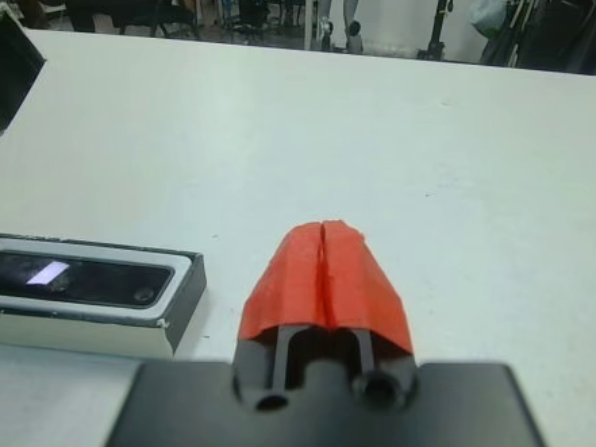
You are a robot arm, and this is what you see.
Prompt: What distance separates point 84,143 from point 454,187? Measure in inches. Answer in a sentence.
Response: The estimated distance from point 454,187 to point 84,143 is 11.5in.

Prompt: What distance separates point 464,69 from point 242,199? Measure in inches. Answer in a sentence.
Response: The estimated distance from point 242,199 to point 464,69 is 17.9in.

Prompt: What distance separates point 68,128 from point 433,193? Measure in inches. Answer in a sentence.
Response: The estimated distance from point 433,193 to point 68,128 is 12.1in.

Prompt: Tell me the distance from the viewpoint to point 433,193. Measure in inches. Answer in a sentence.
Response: The camera is separated from point 433,193 by 11.4in.

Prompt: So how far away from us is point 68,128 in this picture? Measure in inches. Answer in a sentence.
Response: From the lens, point 68,128 is about 14.4in away.

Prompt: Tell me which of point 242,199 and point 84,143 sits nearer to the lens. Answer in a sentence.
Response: Between point 84,143 and point 242,199, the nearer to the camera turns out to be point 242,199.

